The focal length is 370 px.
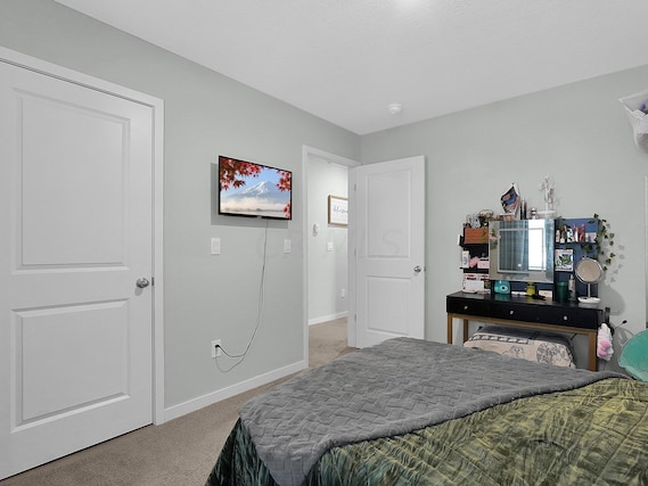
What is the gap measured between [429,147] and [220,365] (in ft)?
9.35

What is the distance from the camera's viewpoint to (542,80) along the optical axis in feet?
9.72

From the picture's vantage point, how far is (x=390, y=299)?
13.1 feet

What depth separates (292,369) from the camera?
3.49 meters

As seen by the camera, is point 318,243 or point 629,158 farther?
point 318,243

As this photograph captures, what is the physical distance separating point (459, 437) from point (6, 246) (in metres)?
2.24

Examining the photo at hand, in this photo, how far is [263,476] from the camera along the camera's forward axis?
1163 mm

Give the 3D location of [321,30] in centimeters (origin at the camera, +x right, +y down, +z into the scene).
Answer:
(-1, -131, 230)

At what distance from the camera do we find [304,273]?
3602 mm

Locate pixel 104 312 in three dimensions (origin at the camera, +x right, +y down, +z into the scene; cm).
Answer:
(-132, 42, 226)

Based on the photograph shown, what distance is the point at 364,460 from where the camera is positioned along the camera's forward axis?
100 cm

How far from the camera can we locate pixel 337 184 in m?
6.03

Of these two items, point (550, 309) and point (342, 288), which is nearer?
point (550, 309)

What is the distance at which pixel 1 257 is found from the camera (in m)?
1.90

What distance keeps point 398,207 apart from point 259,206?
5.11ft

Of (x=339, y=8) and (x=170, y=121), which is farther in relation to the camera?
(x=170, y=121)

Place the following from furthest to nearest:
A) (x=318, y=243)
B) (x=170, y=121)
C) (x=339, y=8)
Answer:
(x=318, y=243) > (x=170, y=121) > (x=339, y=8)

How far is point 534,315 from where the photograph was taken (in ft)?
9.34

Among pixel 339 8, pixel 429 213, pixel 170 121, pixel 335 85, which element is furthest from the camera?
pixel 429 213

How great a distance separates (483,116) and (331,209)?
2.85m

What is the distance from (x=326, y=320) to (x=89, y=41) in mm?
4548

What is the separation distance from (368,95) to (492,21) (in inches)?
48.6

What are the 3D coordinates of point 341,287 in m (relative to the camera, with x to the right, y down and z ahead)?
(0.28, 0.73, 6.15)
